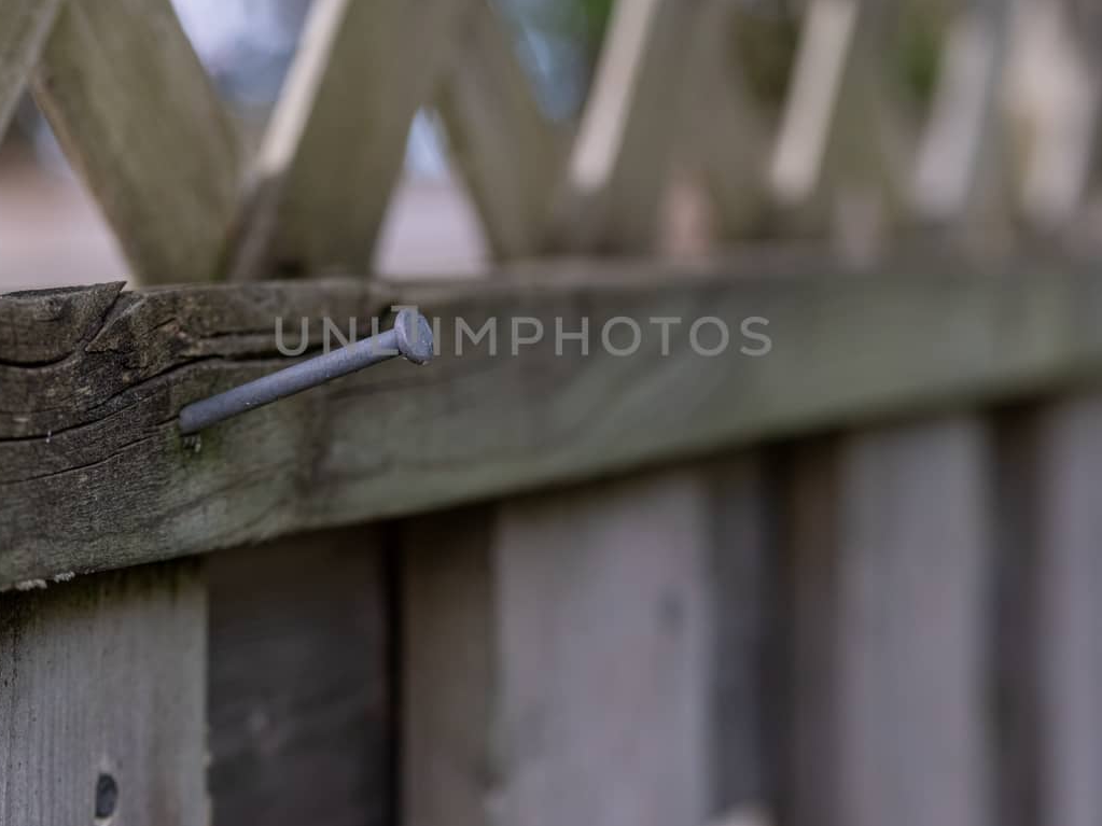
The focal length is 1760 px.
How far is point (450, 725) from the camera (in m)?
0.376
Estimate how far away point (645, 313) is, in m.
0.392
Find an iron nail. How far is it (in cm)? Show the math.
Pixel: (315, 372)
Edge pixels: (179, 422), (429, 329)
Span in pixels = sqrt((429 - 179)^2 + (422 - 329)^2) = 267 px
Actual span: about 4.3 cm
Distance = focal length * actual span / span in pixels = 1760 * 4.3 / 267 = 28.3 cm
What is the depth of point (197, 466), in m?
0.293
